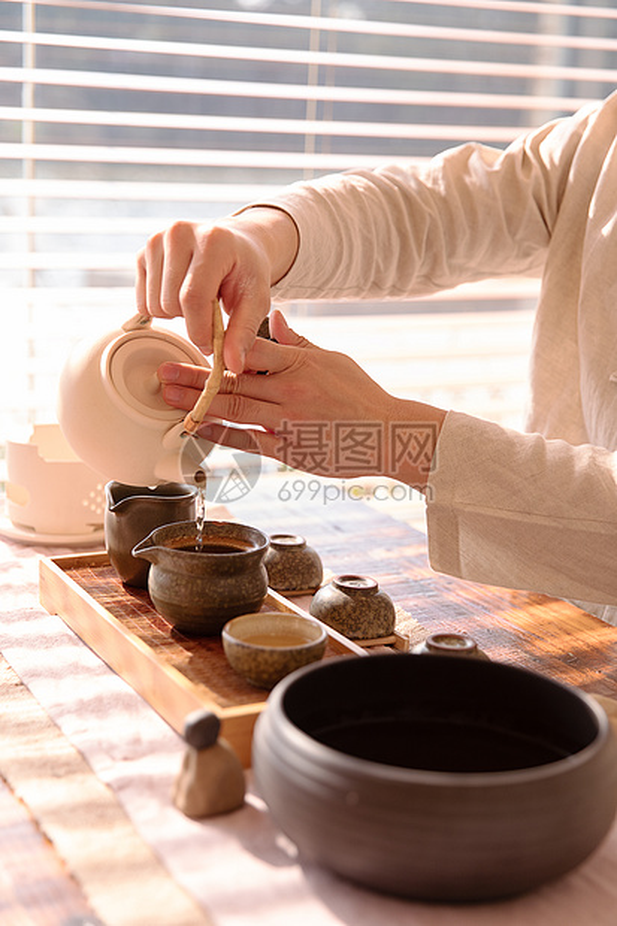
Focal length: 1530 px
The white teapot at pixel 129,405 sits 121.1 centimeters from the camera.
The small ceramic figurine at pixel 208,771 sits 94.7 centimeters from the camera.
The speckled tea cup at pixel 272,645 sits 108.0 centimeters from the camera.
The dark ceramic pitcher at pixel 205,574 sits 111.5 centimeters from the camera.
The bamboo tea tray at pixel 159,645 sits 113.2 centimeters from the camera.
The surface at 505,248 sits 161.3 centimeters from the camera.
